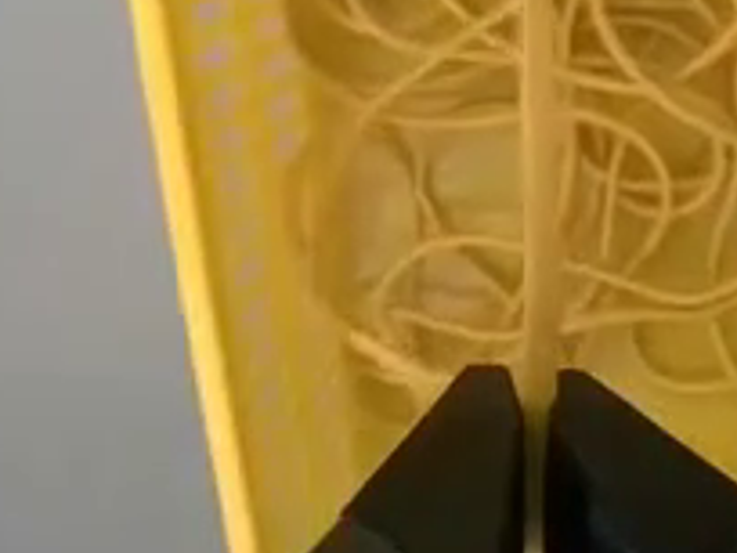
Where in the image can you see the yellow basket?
(200, 215)

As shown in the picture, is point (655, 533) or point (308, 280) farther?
point (308, 280)

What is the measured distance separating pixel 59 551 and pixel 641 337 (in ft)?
0.434

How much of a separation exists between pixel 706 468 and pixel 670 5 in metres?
0.128

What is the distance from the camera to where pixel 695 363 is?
222 mm

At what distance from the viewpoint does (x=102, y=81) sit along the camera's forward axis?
0.723 feet

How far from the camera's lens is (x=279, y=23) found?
197mm

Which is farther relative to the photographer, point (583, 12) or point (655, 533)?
point (583, 12)

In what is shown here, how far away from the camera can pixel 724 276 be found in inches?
8.41

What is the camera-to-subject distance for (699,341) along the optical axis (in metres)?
0.220

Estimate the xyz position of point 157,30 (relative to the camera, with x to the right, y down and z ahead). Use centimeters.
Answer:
(-2.8, -3.3, 15.9)

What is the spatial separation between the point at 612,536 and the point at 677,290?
0.147 m

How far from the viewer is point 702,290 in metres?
0.215

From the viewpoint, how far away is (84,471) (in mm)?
250

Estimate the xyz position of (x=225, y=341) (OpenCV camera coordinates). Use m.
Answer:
(-0.021, 0.010, 0.177)

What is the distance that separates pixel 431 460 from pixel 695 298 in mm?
140

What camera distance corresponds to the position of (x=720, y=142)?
0.201 m

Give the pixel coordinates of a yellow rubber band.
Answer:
[540, 106]
